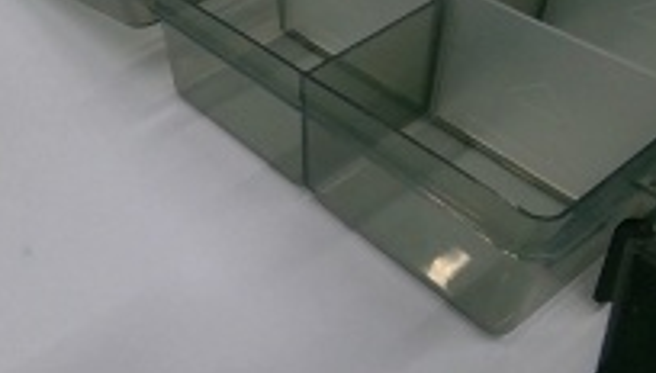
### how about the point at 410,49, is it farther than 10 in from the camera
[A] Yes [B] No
[B] No

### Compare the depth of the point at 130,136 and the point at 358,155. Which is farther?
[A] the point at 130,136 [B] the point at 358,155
[A] the point at 130,136

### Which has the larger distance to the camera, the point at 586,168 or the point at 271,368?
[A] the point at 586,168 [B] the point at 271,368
[A] the point at 586,168

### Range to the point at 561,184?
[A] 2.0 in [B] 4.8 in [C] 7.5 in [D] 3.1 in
[C] 7.5 in

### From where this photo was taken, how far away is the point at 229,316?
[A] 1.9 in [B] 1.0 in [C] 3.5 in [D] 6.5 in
[D] 6.5 in

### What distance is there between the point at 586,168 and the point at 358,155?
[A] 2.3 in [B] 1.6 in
[A] 2.3 in

